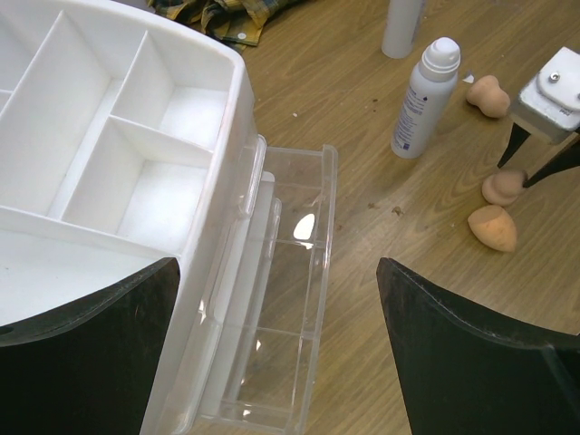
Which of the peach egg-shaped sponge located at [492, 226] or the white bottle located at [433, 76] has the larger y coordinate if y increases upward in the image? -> The white bottle
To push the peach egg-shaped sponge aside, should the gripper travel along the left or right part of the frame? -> Right
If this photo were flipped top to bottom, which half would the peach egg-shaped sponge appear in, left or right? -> Right
